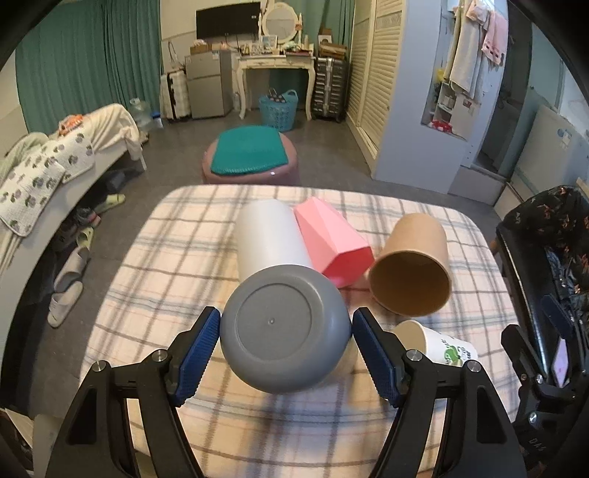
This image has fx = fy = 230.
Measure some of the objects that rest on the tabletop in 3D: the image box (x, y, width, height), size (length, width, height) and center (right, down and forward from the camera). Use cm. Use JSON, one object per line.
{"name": "brown cardboard cup", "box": [368, 213, 83, 104], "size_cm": [8.7, 8.4, 8.7], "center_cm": [13.0, 2.3, 21.9]}

